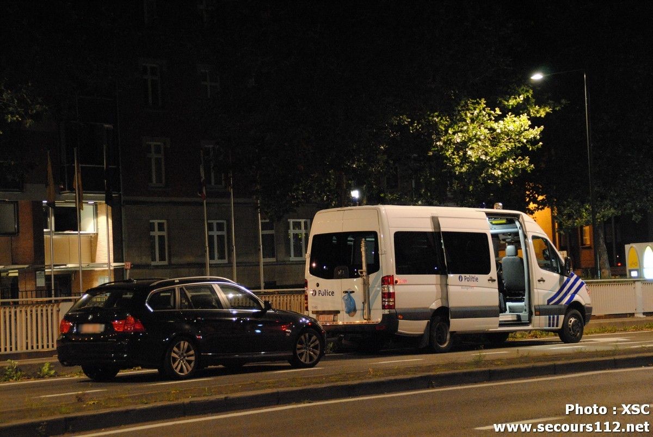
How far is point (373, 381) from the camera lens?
11.8 meters

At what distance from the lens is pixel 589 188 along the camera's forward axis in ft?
130

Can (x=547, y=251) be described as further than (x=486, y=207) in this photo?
No

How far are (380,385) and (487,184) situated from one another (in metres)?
22.7

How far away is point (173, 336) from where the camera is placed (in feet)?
46.0

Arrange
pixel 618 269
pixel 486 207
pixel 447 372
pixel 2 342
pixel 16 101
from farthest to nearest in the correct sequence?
pixel 618 269 > pixel 486 207 > pixel 16 101 > pixel 2 342 > pixel 447 372

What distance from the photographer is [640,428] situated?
334 inches

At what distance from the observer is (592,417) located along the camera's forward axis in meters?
9.19

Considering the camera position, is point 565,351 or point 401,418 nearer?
point 401,418

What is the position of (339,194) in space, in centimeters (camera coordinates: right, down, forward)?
(40, -77, 2992)

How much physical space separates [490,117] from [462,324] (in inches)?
542

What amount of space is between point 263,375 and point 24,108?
14.1 m

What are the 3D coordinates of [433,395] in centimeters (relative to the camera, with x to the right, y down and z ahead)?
(128, 212, 1135)

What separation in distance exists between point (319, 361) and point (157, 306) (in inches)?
155

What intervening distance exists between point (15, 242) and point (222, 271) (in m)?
9.35

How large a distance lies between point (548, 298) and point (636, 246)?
52.0 ft

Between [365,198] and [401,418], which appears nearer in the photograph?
[401,418]

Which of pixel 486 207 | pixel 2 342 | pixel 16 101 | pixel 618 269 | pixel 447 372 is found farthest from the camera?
pixel 618 269

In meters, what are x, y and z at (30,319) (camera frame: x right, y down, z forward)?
(-6.10, 2.09, 19.58)

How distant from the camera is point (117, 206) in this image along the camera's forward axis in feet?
133

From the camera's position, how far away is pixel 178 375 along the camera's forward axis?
1406cm

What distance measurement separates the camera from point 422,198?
31.3 m

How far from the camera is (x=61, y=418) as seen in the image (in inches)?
366
